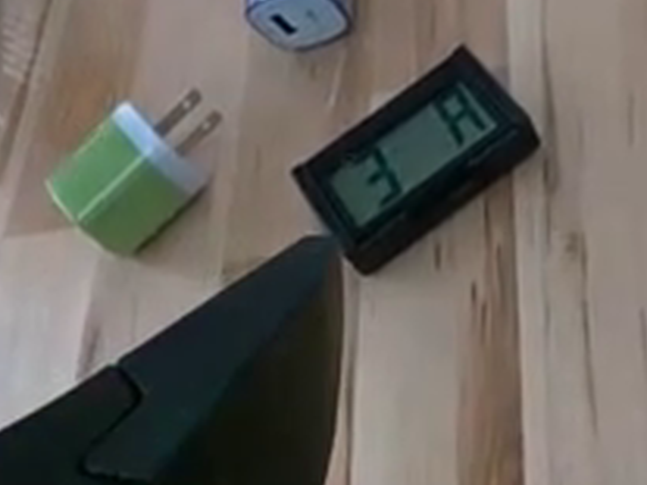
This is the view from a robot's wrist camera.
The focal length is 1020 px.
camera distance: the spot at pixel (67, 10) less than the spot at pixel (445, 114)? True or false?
False
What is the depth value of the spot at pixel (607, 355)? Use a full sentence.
Relative to the camera, the spot at pixel (607, 355) sits at a depth of 24.5 centimetres.
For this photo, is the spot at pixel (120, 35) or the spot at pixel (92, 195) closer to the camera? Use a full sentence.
Weighing the spot at pixel (120, 35) against the spot at pixel (92, 195) for camera distance, the nearer is the spot at pixel (92, 195).
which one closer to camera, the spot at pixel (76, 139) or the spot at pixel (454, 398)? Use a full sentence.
In this photo, of the spot at pixel (76, 139) and the spot at pixel (454, 398), the one closer to the camera is the spot at pixel (454, 398).
